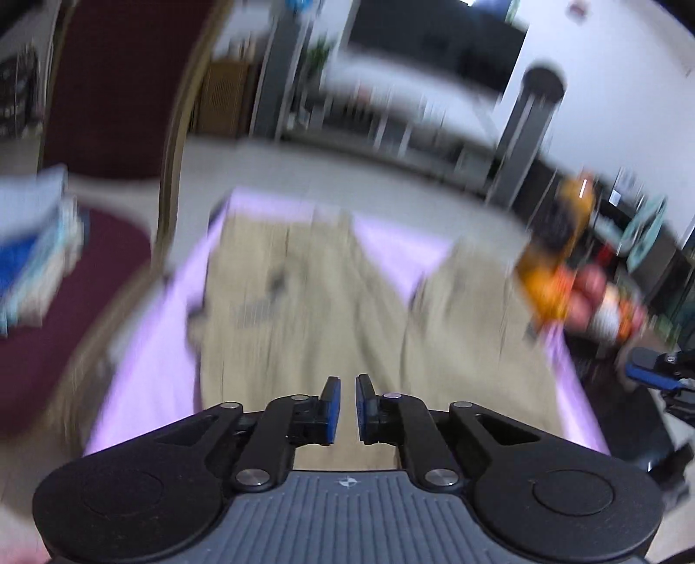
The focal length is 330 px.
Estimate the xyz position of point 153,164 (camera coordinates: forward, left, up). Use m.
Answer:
(0.374, 0.293, 0.210)

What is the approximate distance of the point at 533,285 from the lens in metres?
0.52

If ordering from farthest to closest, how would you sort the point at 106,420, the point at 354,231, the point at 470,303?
1. the point at 354,231
2. the point at 470,303
3. the point at 106,420

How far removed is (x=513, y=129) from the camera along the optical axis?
1.94 m

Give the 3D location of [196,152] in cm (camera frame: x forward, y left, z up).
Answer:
(171.8, 99.7, 99.4)

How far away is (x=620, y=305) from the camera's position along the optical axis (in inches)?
21.73

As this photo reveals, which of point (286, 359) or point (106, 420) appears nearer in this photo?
point (106, 420)

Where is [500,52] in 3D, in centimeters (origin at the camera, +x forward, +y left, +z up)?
(161.5, -109.9, 187.6)

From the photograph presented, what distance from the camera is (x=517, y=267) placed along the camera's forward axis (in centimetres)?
57.7

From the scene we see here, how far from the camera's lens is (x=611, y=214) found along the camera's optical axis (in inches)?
68.41

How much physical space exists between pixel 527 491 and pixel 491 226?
2205mm

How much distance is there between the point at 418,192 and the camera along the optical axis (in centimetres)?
201.8

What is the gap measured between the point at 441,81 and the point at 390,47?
448 mm

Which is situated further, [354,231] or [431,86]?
[431,86]

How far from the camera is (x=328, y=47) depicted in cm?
170.8

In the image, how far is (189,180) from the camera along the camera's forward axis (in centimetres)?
143.0

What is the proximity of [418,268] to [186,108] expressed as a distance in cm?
45.9

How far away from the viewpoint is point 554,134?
1.92 m

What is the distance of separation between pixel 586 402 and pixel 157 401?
600 millimetres

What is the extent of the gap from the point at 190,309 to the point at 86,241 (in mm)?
176

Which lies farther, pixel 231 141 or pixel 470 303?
pixel 231 141

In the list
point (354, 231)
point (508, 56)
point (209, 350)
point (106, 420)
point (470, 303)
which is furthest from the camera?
point (508, 56)

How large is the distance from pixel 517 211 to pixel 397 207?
1.22 metres
